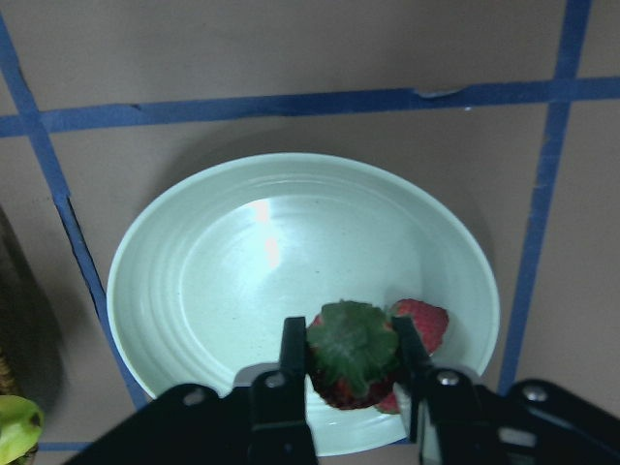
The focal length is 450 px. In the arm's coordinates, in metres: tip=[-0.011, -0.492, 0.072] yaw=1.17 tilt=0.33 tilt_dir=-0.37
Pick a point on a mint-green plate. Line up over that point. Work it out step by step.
Mint-green plate: pixel (262, 239)
Spot straight below the gripper: (342, 233)
Error right in the image ≈ -0.040 m
Error up in the image ≈ -0.004 m
Image right, in the arm's axes = (cos(yaw), sin(yaw)) = (cos(1.17), sin(1.17)) = (0.390, 0.921)
Image up, in the arm's axes = (-sin(yaw), cos(yaw)) = (-0.921, 0.390)
Move = error right × image right + error up × image up = -0.040 × (0.390, 0.921) + (-0.004) × (-0.921, 0.390) = (-0.012, -0.038) m
Goal = tip + move = (-0.011, -0.492) + (-0.012, -0.038) = (-0.023, -0.530) m
Distance to move = √((-0.012)² + (-0.038)²) = 0.040 m
Lined up before the move (within 0.02 m)? 0.040 ≥ 0.02, so no
